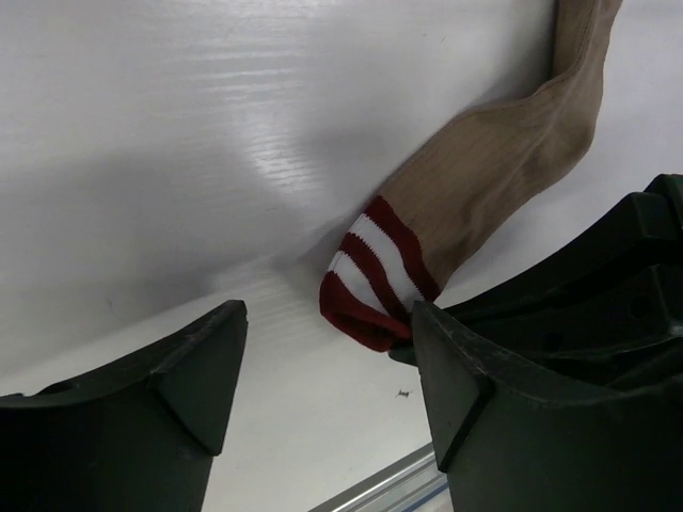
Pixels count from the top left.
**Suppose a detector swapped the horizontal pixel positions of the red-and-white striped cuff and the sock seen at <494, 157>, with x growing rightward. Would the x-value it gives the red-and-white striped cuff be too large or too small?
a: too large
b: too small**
a

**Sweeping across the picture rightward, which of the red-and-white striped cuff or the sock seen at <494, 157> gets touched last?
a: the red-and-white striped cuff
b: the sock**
b

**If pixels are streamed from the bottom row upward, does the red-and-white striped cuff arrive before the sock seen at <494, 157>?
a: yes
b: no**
a

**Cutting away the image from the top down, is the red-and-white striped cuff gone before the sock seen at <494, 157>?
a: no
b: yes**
a

